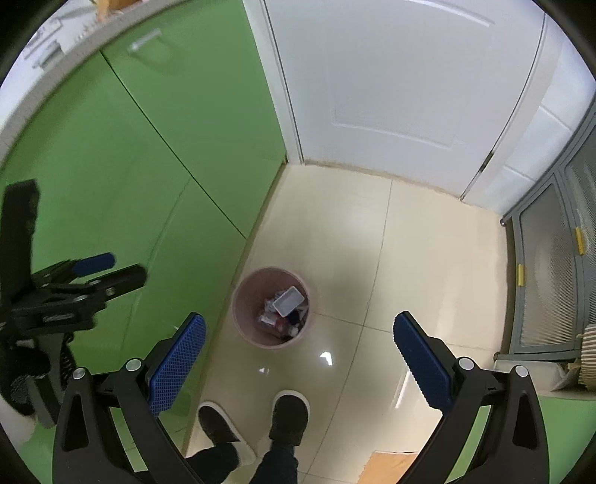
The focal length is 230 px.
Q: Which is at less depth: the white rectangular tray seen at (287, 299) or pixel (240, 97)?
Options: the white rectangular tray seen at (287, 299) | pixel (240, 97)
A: pixel (240, 97)
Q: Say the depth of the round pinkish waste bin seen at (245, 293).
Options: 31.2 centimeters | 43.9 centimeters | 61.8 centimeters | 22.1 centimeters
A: 61.8 centimeters
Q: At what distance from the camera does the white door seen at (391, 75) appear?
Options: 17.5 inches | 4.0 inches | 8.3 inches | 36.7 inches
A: 17.5 inches
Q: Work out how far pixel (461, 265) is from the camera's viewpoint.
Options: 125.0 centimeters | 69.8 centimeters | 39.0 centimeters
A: 69.8 centimeters
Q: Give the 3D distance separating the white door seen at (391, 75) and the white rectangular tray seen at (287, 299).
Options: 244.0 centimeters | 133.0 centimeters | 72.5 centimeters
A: 72.5 centimeters
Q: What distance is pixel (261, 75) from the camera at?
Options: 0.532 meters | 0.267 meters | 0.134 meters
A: 0.532 meters
